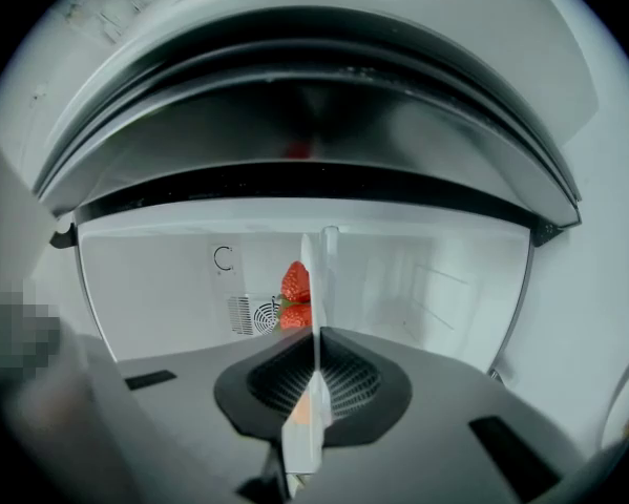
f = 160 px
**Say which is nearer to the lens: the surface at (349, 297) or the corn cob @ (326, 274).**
I don't see any corn cob in this image.

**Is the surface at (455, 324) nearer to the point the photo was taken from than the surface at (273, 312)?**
yes

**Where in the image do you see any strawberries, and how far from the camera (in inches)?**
(296, 287), 5 inches

